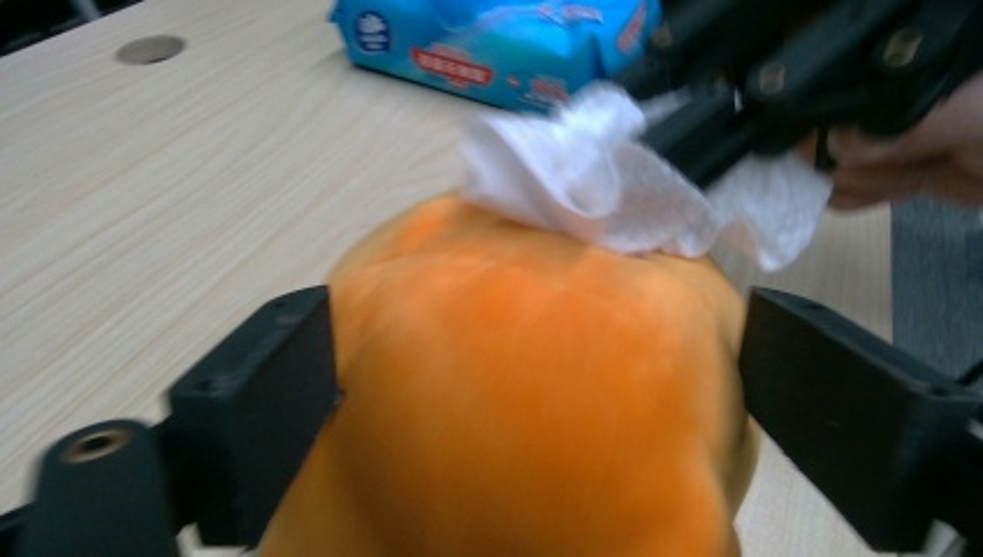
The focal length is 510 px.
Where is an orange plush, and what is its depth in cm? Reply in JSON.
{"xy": [536, 432], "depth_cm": 7.7}
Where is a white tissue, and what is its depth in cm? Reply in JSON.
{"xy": [569, 177], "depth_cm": 10.3}
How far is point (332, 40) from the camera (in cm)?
39.9
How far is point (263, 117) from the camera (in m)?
0.329
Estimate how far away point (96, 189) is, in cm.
28.1
